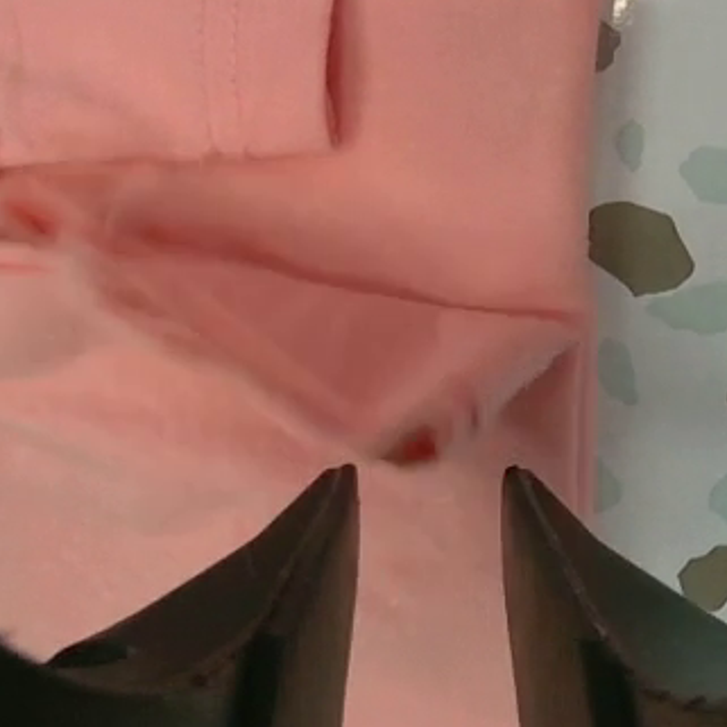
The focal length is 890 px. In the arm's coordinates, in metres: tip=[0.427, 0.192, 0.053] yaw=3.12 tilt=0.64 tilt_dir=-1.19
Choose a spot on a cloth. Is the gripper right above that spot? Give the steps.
Cloth: pixel (21, 358)
Going straight down, the gripper lands at: (462, 441)
Offset right in the image ≈ -0.094 m
Offset up in the image ≈ 0.011 m
Image right, in the arm's axes = (cos(yaw), sin(yaw)) = (cos(3.12), sin(3.12)) = (-1.000, 0.022)
Image up, in the arm's axes = (-sin(yaw), cos(yaw)) = (-0.022, -1.000)
Move = offset right × image right + offset up × image up = -0.094 × (-1.000, 0.022) + 0.011 × (-0.022, -1.000) = (0.094, -0.013) m
New position = tip + move = (0.427, 0.192) + (0.094, -0.013) = (0.521, 0.179) m
Length of the move = √(0.094² + (-0.013)²) = 0.095 m
Lined up (within 0.02 m)? 0.095 ≥ 0.02, so no
